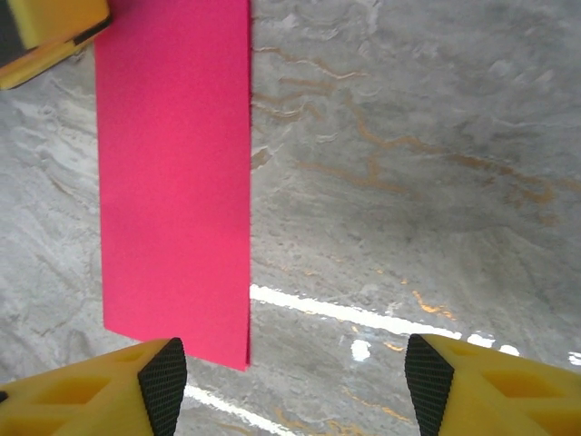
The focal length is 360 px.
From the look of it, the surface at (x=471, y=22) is 10 cm from the camera.
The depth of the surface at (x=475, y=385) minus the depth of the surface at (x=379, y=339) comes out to -7 cm.
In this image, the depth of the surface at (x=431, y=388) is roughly 8 cm.
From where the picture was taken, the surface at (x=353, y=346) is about 14 cm away.
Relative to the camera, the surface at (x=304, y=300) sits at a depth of 15 cm.
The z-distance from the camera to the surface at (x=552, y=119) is 10 cm.
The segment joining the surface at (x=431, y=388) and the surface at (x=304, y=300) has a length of 7 cm.
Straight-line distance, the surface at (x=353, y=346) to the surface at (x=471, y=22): 12 cm.
